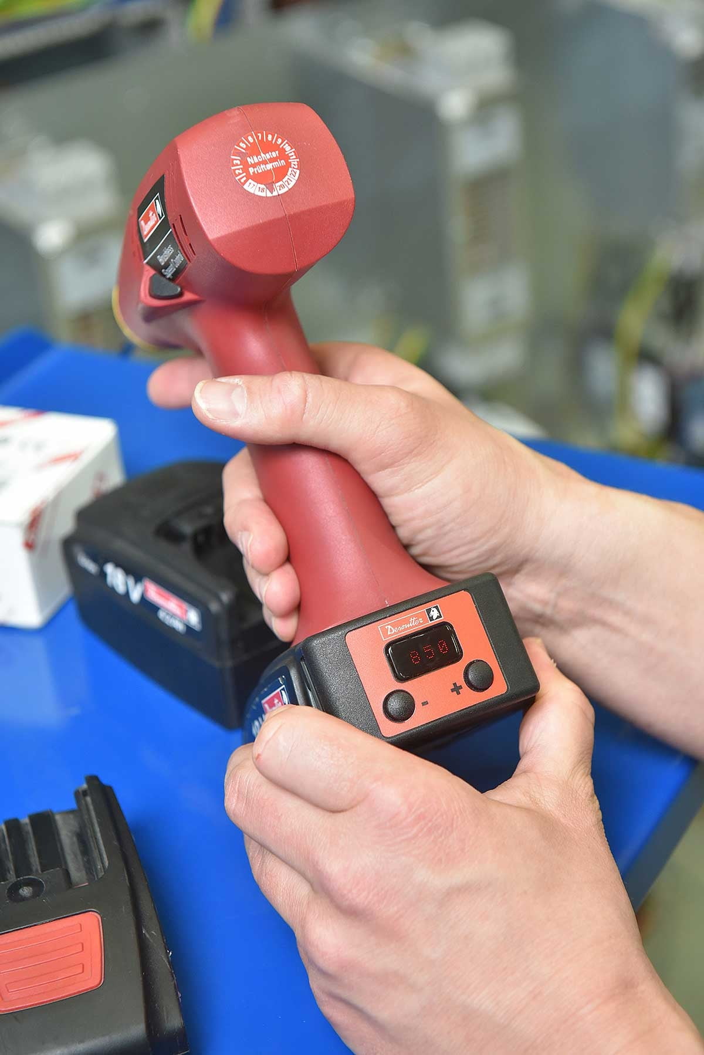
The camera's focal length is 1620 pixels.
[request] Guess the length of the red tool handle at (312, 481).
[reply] 11.5 centimetres.
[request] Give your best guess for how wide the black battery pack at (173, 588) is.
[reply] It measures about 6.2 centimetres.
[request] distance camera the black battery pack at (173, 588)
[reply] 58.8 centimetres.
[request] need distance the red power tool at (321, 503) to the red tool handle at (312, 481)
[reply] Looks like 0.8 centimetres.
